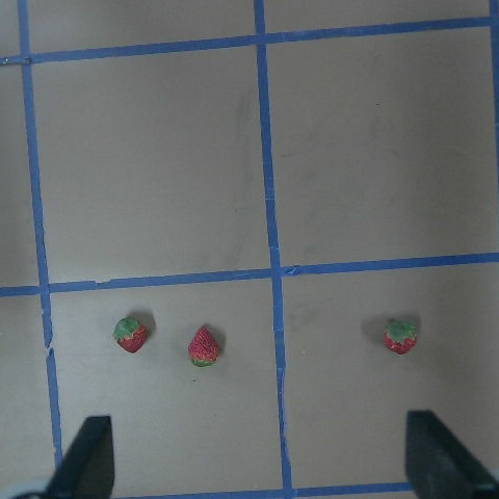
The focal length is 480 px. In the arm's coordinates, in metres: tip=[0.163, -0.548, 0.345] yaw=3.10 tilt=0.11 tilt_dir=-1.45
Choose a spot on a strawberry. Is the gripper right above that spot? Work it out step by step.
Strawberry: at (203, 348)
Going straight down, the gripper lands at: (241, 307)
Gap right in the picture ~ -0.040 m
Gap up in the picture ~ -0.037 m
Picture right, in the arm's axes = (cos(yaw), sin(yaw)) = (cos(3.10), sin(3.10)) = (-0.999, 0.042)
Picture up, in the arm's axes = (-sin(yaw), cos(yaw)) = (-0.042, -0.999)
Move = gap right * picture right + gap up * picture up = -0.040 * (-0.999, 0.042) + (-0.037) * (-0.042, -0.999) = (0.042, 0.035) m
Target = tip + move = (0.163, -0.548) + (0.042, 0.035) = (0.205, -0.513) m
Distance to move = sqrt(0.042**2 + 0.035**2) = 0.055 m
Lined up (within 0.02 m)? 0.055 >= 0.02, so no
